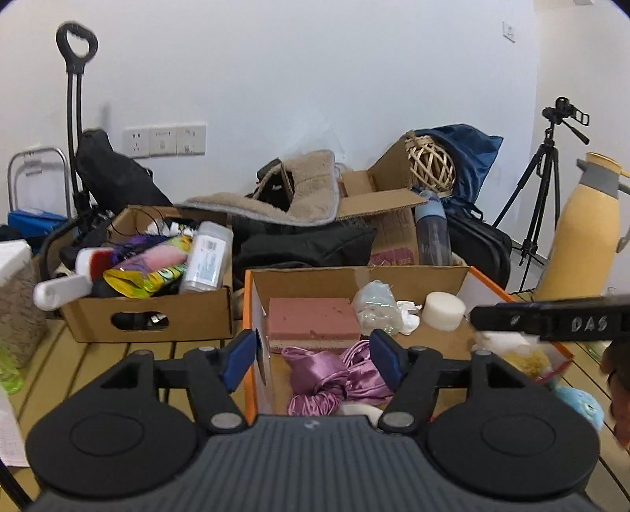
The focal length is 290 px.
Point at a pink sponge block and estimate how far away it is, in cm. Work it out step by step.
Location: (314, 322)
Opposite edges: (267, 324), (358, 324)
Size in pixels = 358 - 267 = 91 px
True size ≈ 10.0 cm
Distance = focal length * true size / size in pixels = 290 * 10.0 / 91 = 31.9 cm
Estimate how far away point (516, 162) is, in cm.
104.8
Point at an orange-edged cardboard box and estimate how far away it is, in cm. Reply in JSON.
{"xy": [429, 276], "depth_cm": 39.4}
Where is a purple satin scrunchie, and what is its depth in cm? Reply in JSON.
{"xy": [335, 378], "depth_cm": 22.9}
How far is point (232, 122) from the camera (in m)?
0.743
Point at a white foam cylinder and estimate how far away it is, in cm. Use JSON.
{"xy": [444, 310], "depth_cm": 36.2}
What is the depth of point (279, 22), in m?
0.634
